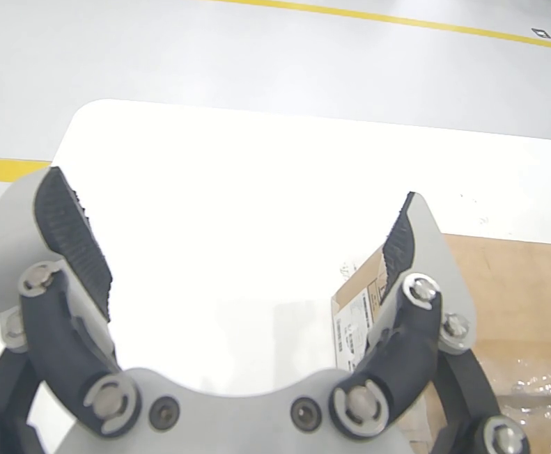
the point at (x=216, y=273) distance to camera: 0.402m.
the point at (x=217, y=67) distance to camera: 1.504m.
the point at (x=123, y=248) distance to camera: 0.391m.
